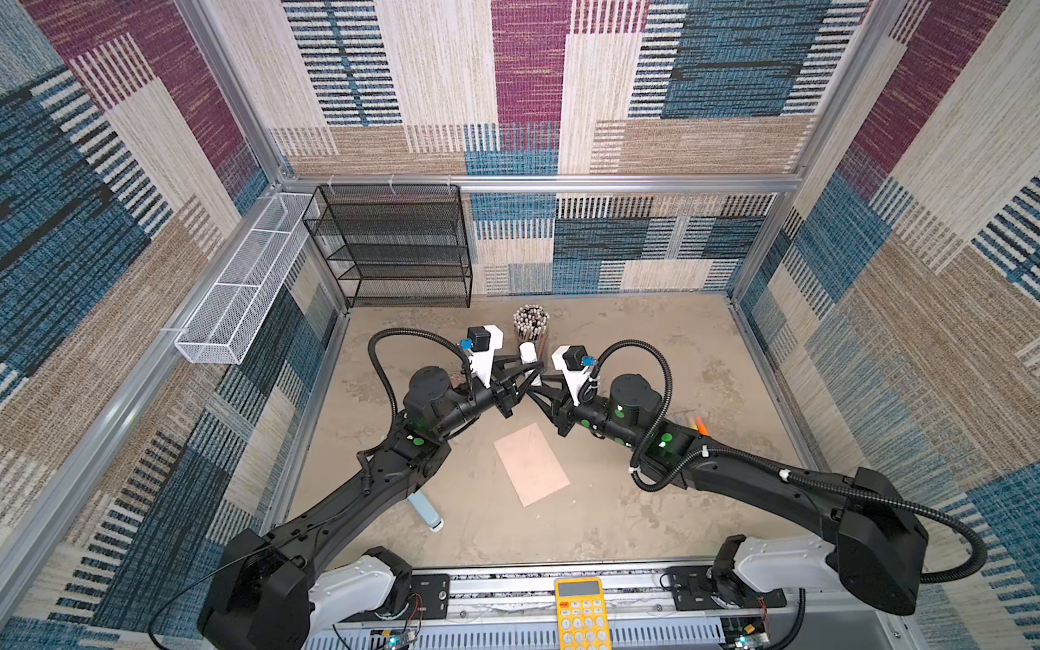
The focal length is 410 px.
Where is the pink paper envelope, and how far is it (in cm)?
(528, 459), 91.3 cm
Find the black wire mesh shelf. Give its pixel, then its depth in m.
(385, 246), 1.114 m
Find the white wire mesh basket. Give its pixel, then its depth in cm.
(272, 242), 87.2 cm
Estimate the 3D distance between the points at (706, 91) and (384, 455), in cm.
89.7
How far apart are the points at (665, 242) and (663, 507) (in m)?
0.68
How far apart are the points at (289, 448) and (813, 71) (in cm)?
138.9
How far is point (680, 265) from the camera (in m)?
1.19
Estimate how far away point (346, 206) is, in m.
1.02
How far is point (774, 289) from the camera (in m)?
1.09
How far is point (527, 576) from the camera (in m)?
0.78
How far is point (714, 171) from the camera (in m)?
0.96
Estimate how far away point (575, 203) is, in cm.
103.4
